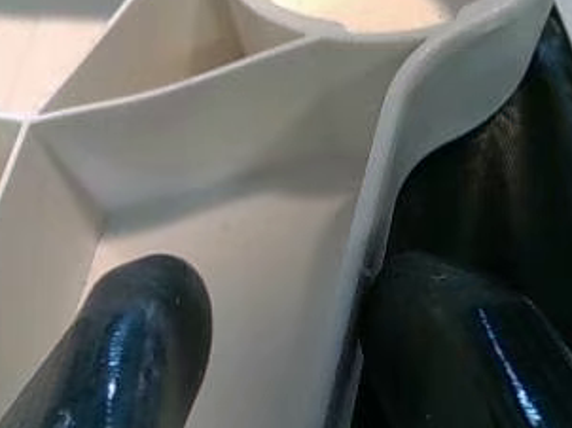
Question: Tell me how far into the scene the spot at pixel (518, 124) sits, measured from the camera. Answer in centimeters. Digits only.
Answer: 13.8

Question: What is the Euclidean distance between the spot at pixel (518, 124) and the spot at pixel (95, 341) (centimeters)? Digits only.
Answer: 9.3

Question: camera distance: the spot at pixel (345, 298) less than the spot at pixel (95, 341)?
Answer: nope

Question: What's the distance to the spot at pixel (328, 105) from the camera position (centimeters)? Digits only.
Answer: 12.5

